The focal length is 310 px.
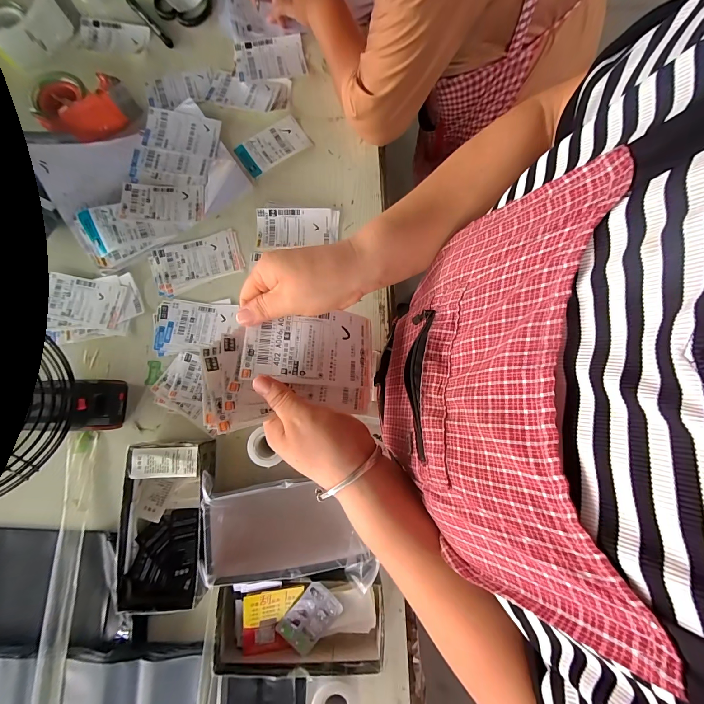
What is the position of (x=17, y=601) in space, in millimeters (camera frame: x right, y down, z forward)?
(-479, 357, 445)

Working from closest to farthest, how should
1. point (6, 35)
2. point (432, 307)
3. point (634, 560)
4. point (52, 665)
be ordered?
1. point (634, 560)
2. point (432, 307)
3. point (52, 665)
4. point (6, 35)

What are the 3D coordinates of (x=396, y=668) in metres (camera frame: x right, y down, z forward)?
(0.065, 0.465, 0.456)

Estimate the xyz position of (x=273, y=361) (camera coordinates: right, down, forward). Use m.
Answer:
(-0.074, 0.009, 0.291)

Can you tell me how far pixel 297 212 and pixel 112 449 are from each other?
49.4 centimetres

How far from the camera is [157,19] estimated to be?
0.646 meters

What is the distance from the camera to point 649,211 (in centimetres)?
15.0

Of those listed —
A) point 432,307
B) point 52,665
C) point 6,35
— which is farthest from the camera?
point 6,35

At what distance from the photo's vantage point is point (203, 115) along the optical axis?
1.919 ft

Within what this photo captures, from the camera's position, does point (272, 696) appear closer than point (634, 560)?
No

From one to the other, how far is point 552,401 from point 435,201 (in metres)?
0.200

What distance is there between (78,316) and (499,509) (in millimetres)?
663

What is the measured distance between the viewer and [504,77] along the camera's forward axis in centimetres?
58.2

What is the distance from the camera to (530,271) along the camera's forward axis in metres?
0.197

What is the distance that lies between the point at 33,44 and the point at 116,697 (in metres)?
1.103

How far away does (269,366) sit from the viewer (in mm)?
290

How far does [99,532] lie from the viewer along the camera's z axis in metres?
0.467

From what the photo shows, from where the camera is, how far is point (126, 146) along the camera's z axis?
1.862 feet

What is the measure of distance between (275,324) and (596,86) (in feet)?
0.990

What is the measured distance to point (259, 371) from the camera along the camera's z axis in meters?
0.289

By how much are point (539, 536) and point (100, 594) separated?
0.597 metres

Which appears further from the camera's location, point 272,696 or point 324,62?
point 324,62
